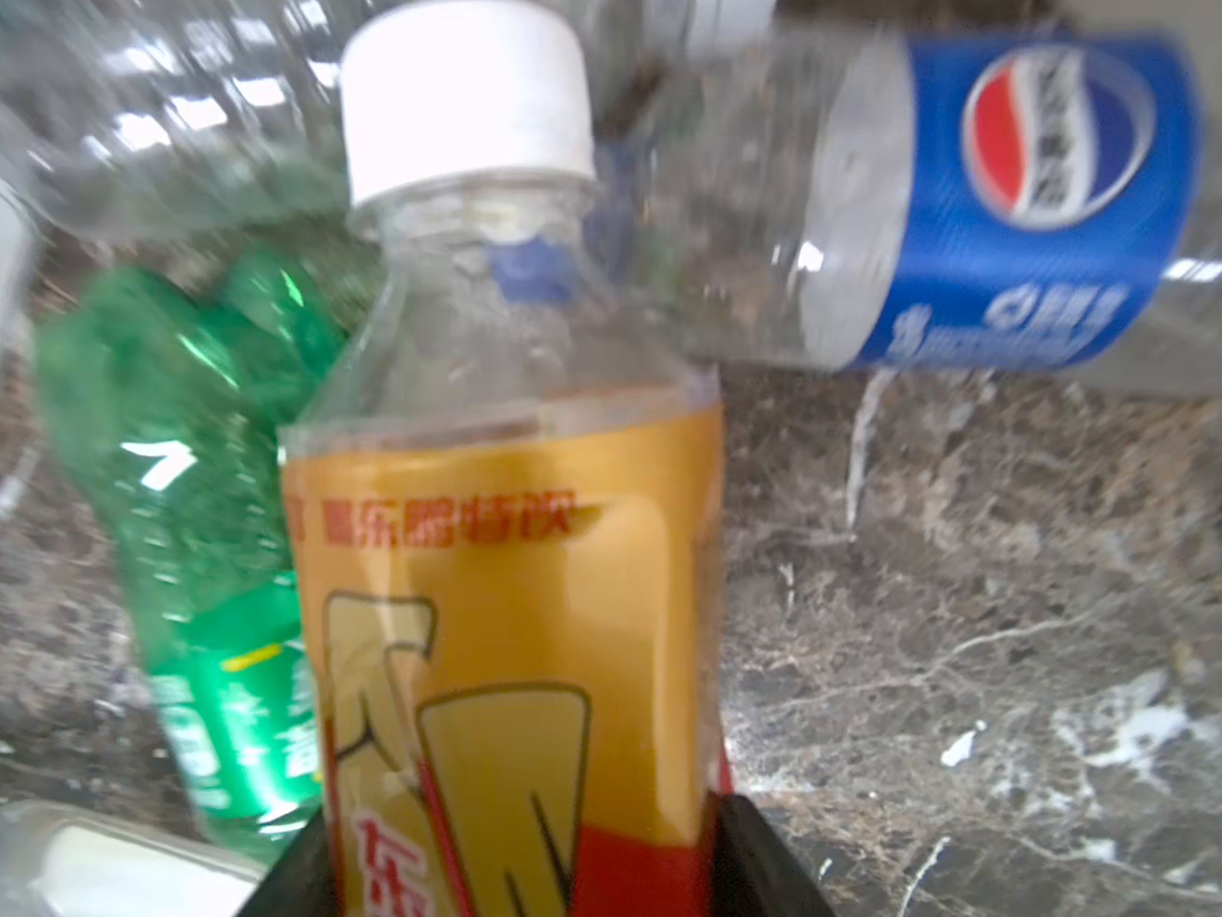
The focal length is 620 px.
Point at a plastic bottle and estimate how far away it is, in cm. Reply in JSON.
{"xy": [503, 450], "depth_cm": 5.8}
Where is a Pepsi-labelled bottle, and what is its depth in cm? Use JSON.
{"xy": [903, 200], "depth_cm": 10.1}
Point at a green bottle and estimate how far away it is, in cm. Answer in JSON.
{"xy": [177, 381], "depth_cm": 11.7}
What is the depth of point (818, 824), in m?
0.177
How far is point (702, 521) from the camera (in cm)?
6.6
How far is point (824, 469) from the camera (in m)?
0.162
